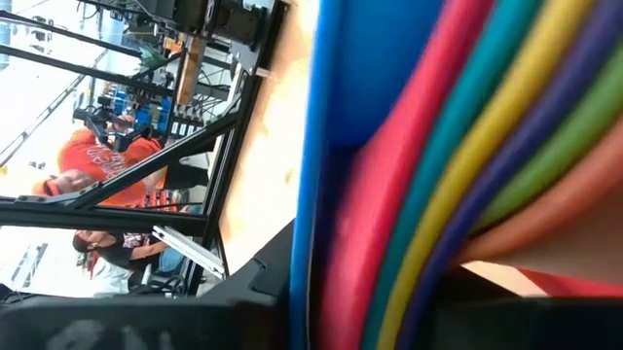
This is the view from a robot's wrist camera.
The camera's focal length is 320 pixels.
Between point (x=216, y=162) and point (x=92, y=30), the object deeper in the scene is point (x=92, y=30).
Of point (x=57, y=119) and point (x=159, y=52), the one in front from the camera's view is point (x=159, y=52).
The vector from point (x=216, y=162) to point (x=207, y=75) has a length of 134 centimeters.
